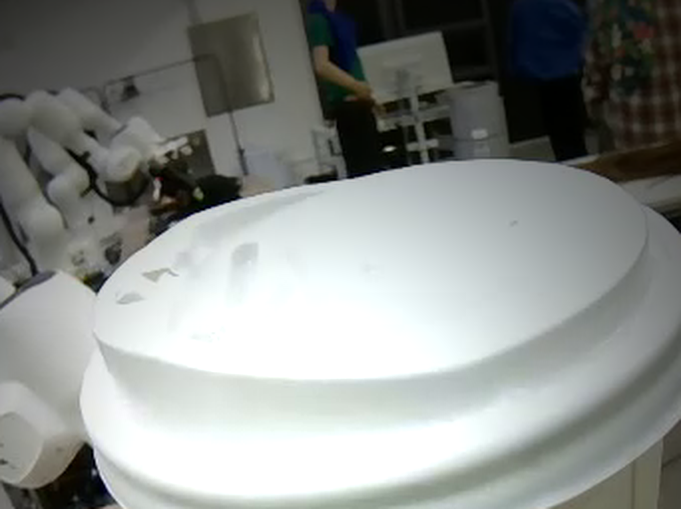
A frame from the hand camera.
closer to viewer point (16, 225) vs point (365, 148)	Point (16, 225)
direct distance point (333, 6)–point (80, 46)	2.7 metres
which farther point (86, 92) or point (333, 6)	Point (86, 92)
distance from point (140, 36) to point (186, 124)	0.9 metres
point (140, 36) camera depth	6.0 metres
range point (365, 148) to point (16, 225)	2.8 metres
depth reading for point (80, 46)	5.9 metres
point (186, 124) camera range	6.2 metres
